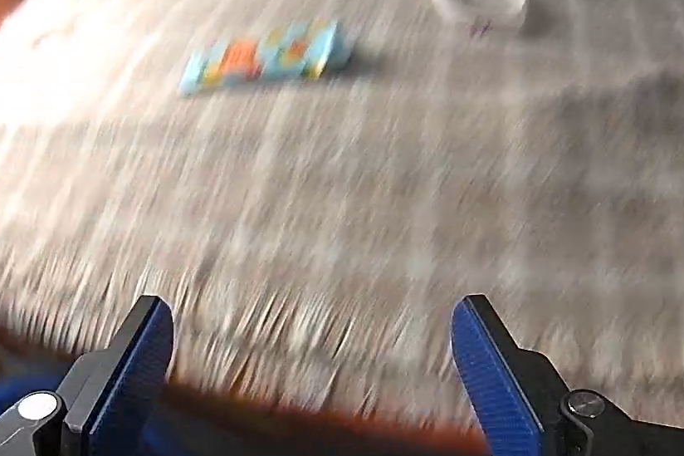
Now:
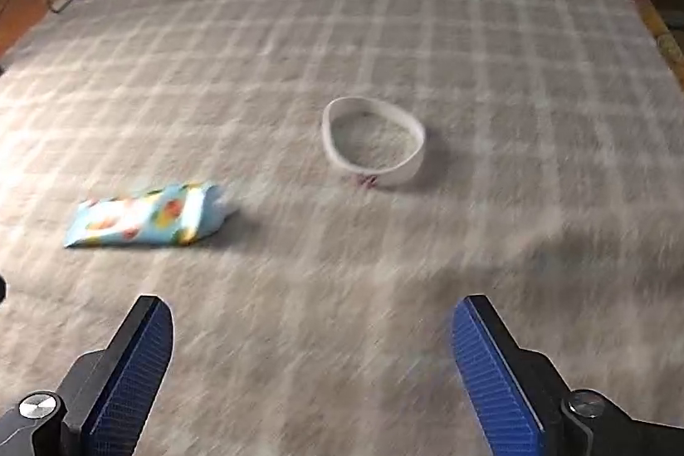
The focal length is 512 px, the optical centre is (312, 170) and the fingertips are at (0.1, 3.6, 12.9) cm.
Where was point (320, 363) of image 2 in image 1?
[465, 170]
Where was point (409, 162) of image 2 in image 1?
[516, 14]
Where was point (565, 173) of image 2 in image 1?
[651, 34]
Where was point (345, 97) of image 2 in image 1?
out of view
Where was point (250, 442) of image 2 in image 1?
[401, 248]
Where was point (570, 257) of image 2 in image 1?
[668, 93]
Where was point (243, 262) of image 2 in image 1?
[374, 90]
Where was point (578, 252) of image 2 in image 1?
[674, 90]
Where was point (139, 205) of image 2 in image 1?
[261, 45]
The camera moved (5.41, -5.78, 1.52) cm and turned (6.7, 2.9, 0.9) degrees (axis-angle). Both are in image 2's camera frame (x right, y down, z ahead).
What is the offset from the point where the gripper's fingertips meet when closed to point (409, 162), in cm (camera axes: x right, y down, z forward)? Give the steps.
Match in image 1: (516, 14)
Lens distortion: too large to triangulate
Estimated depth: about 27.5 cm
Right of the camera = (x - centre x) * depth / focal length = (409 - 312) * 27.5 / 512 = 5.2 cm
Down from the camera = (y - centre y) * depth / focal length = (162 - 170) * 27.5 / 512 = -0.4 cm
Offset = (right, down, depth) - fingertips = (5.2, -0.4, 27.5) - (0.1, 3.6, 12.9) = (5.1, -4.0, 14.6) cm
Would the fingertips close on that exact spot? no
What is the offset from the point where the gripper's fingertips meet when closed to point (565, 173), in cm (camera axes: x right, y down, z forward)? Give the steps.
Match in image 1: (651, 34)
Lens distortion: too large to triangulate
Estimated depth: about 26.7 cm
Right of the camera: about 14.5 cm
Down from the camera: about 0.2 cm
Offset = (right, down, depth) - fingertips = (14.5, 0.2, 26.7) - (0.1, 3.6, 12.9) = (14.4, -3.4, 13.8) cm
Would the fingertips close on that exact spot? no
